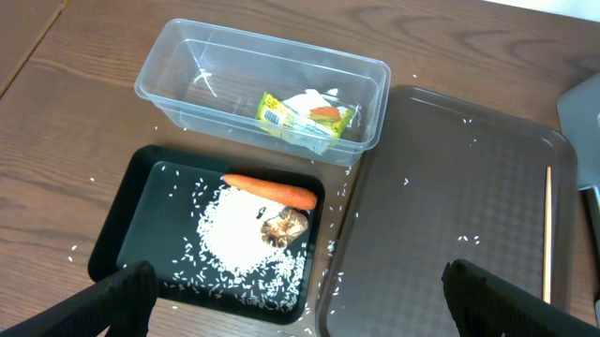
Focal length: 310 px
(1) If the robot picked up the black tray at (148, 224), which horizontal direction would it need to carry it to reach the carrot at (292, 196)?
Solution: right
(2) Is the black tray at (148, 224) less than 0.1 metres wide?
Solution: nope
